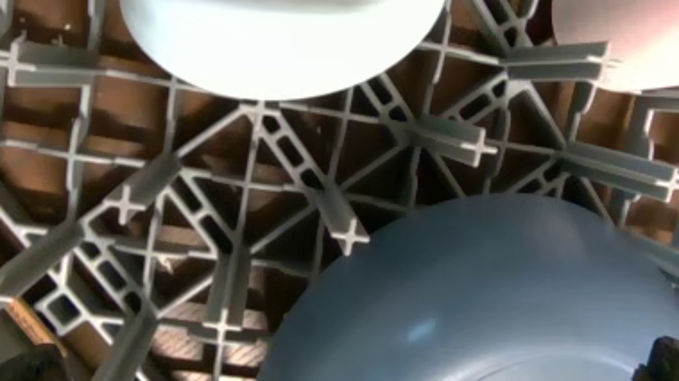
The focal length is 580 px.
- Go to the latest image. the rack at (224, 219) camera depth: 27 cm.
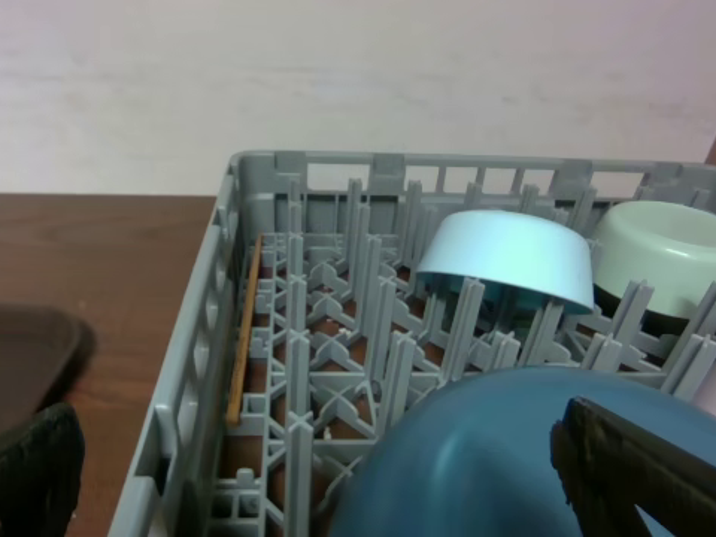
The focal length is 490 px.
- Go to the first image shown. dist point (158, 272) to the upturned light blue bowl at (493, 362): 16 cm.
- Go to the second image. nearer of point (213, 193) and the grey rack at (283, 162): The grey rack at (283, 162).
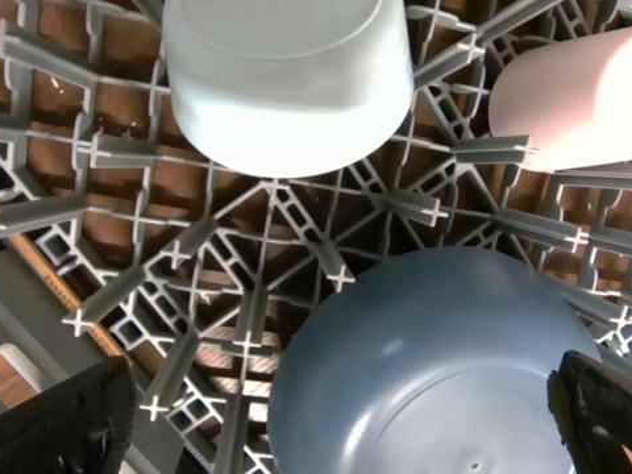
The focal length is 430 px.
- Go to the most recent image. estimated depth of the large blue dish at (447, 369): 19 cm.
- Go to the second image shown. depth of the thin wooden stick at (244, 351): 33 cm.
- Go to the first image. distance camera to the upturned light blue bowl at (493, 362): 19 cm.
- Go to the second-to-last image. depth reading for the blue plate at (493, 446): 17 cm.
